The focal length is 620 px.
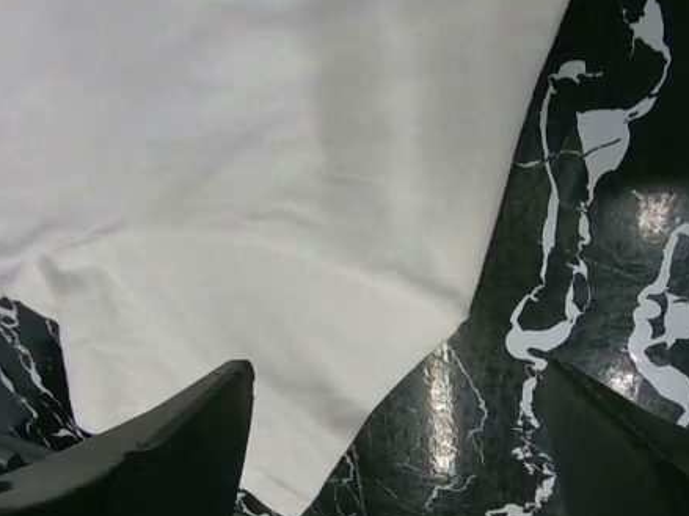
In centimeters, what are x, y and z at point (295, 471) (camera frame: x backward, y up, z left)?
(-31.0, -10.9, 2.5)

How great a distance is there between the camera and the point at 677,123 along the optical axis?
145mm

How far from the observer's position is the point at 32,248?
0.972 feet

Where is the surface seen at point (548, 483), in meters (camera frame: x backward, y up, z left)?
(-0.238, -0.092, -0.083)

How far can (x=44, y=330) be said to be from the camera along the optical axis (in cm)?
33.7

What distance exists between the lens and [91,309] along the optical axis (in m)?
0.304

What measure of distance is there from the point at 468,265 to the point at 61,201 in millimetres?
173

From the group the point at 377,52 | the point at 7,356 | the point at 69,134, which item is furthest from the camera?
the point at 7,356

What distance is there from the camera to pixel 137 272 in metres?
0.272

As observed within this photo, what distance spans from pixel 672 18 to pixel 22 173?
0.244 metres

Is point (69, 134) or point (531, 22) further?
point (69, 134)

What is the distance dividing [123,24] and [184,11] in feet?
0.081

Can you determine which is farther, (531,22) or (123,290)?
(123,290)

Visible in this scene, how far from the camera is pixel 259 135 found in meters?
0.203

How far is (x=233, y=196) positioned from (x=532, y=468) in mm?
157

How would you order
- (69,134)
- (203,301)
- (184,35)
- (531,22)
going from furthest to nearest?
(203,301)
(69,134)
(184,35)
(531,22)

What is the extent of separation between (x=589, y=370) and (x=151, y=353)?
0.672 feet

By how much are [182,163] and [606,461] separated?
6.86 inches

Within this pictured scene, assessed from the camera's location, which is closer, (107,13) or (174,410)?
(174,410)

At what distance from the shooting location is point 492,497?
259mm

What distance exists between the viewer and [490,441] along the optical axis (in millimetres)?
238

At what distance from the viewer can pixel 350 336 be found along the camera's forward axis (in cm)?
23.8

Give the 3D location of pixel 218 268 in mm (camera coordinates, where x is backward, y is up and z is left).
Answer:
(-248, -5, 49)
